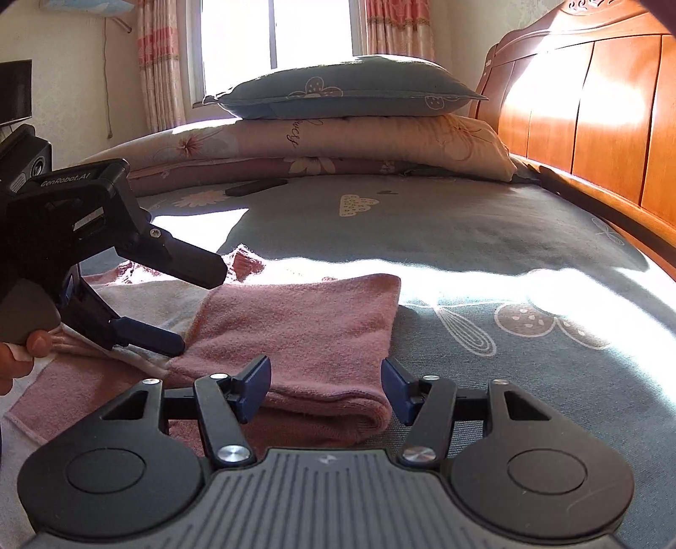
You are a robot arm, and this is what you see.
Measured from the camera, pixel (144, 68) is 1828 millimeters away.
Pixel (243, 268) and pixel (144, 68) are 2791 millimeters apart.
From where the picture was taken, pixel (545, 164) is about 676 millimeters away.
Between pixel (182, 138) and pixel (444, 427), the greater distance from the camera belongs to pixel (182, 138).
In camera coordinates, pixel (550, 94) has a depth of 600 millimeters.
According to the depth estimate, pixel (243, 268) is 331 millimeters from the camera.
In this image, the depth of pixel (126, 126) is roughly 2040 millimeters.
